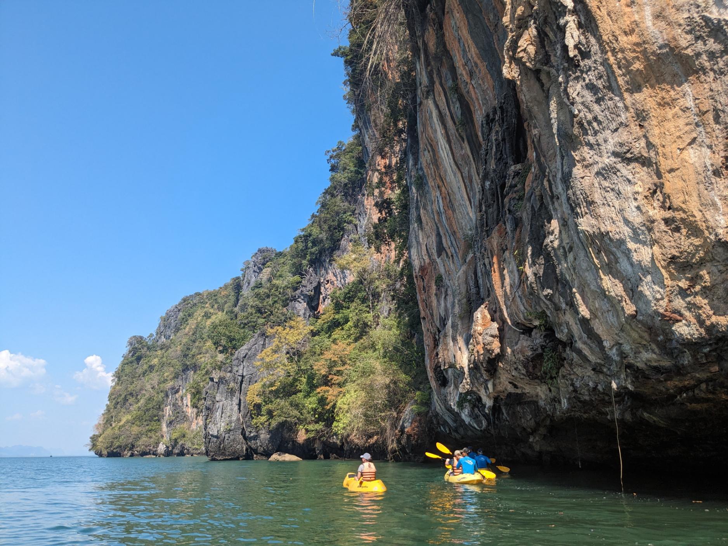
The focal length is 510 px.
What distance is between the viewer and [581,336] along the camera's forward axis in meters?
10.1

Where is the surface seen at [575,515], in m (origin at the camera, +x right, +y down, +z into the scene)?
(3.79, 4.35, 9.08)

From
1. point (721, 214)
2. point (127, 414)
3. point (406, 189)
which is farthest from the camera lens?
point (127, 414)

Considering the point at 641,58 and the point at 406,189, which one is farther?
the point at 406,189

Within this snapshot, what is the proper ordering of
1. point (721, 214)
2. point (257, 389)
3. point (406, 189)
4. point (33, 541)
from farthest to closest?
1. point (257, 389)
2. point (406, 189)
3. point (33, 541)
4. point (721, 214)

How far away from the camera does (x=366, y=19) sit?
22.5 metres

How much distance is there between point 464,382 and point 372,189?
2070 centimetres

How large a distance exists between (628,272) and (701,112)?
2.57 meters

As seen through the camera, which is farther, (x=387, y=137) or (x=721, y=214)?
(x=387, y=137)

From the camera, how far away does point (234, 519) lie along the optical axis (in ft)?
34.3

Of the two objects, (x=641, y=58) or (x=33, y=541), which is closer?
(x=641, y=58)

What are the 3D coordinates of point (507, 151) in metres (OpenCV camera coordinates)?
(3.74, -3.17, 13.15)

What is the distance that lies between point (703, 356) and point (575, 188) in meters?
3.43

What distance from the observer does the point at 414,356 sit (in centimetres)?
2658

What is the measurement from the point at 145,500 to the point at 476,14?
1670cm

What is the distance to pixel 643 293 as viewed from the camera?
8.09m

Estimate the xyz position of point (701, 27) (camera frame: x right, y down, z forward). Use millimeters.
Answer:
(4790, -3477, 7168)

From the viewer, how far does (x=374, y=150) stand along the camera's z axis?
107 ft

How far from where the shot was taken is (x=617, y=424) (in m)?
11.6

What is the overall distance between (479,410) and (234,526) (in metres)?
10.2

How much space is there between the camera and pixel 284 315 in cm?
4959

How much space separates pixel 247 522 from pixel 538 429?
9.63 metres

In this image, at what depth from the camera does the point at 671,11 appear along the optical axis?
741cm
